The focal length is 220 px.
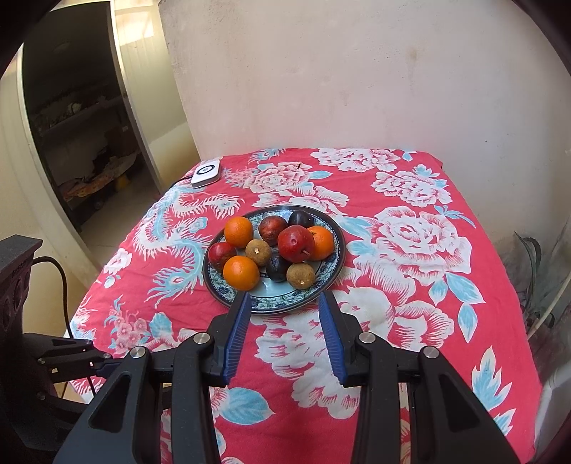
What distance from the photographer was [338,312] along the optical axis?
0.098 metres

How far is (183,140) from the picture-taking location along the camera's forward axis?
152.1 cm

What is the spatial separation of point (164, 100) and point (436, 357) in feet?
6.173

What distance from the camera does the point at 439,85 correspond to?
274 millimetres

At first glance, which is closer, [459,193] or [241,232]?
[241,232]

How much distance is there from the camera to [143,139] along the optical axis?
1.155 m

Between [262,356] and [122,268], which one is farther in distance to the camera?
[122,268]

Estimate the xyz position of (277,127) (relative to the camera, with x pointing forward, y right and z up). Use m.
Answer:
(0.434, -0.020, 0.244)

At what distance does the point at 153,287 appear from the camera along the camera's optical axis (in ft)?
0.746

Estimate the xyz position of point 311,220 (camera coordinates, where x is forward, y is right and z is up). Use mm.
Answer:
(235, 26, 20)

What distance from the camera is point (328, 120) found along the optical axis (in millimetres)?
401

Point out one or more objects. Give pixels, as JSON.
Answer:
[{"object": "doorway", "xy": [89, 143]}]

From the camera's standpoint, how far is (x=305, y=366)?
144 millimetres

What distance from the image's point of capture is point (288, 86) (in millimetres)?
366

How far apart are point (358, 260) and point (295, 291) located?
0.231 ft

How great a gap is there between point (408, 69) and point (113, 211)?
271.9 cm

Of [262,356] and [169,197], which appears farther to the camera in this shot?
[169,197]

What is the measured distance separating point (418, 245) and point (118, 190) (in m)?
3.226
